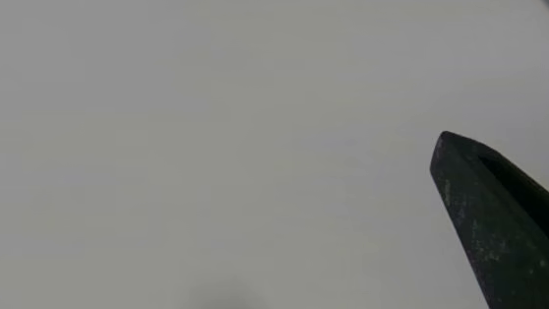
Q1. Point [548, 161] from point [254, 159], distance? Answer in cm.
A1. Approximately 10.5 centimeters.

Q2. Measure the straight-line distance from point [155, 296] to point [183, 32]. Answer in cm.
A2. I'd say 14.9 centimeters.

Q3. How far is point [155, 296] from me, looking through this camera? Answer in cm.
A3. 20.2 centimeters, roughly.

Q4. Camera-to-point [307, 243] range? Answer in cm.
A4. 22.0 centimeters, roughly.

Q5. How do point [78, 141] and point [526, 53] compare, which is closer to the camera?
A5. The closer one is point [78, 141].

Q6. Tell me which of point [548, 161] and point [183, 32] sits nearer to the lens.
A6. Point [548, 161] is in front.

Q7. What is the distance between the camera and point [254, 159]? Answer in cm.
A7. Approximately 24.7 centimeters.

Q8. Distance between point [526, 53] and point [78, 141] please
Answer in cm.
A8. It comes to 19.5 centimeters.

